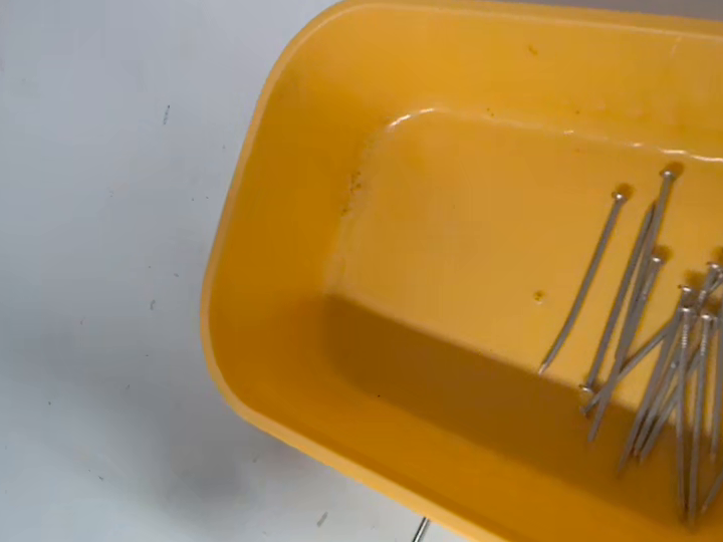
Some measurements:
farther from camera: point <2, 264> or point <285, 146>?
[a] point <285, 146>
[b] point <2, 264>
[b]

between point <614, 216> and point <83, 341> which is further from camera
[a] point <614, 216>
[b] point <83, 341>
[b]

Depth to point <410, 285>, please.
[a] 142cm
[b] 31cm
[c] 15cm
[d] 67cm
[b]

distance from camera to point <406, 527>?
[a] 29cm
[b] 9cm
[c] 5cm
[d] 16cm
[a]

In this picture, how far from the camera is point <485, 257>?
[a] 30cm
[b] 58cm
[a]

Any idea how far point <614, 216> is from point <410, 285>?
[a] 40cm
[b] 25cm
[c] 10cm
[d] 15cm
[c]

